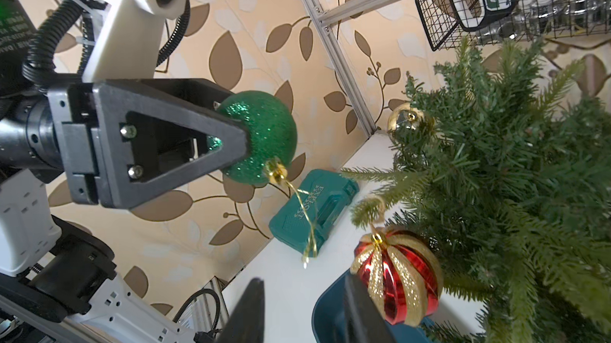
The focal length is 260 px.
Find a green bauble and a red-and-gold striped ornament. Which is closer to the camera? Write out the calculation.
Green bauble: pixel (257, 109), depth ≈ 15.4 cm
Red-and-gold striped ornament: pixel (396, 265), depth ≈ 20.7 cm
Comparison: 15.4 < 20.7
Closer: green bauble
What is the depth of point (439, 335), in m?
0.28
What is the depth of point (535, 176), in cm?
21.6
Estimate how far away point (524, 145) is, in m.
0.20
